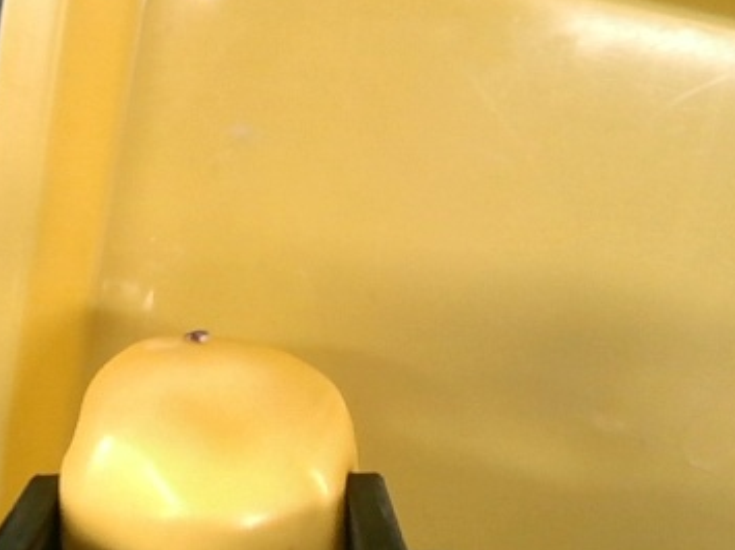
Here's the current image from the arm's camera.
Seen from the camera, the tray floor at (522, 259) lies at a depth of 205 millimetres.
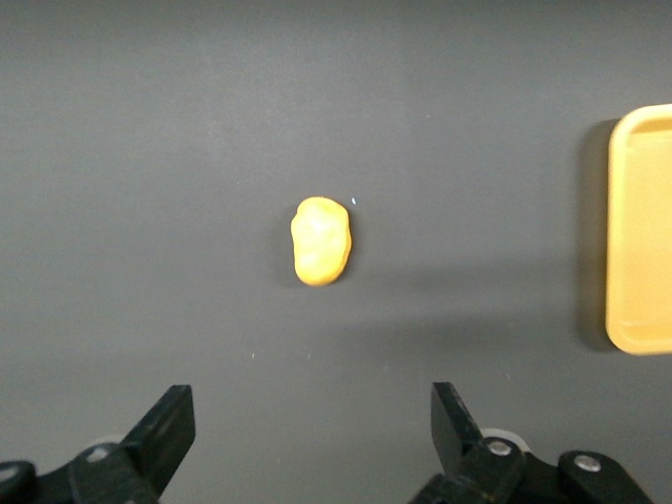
Seen from the camera, the potato at (321, 243) lies at a depth of 409 millimetres.
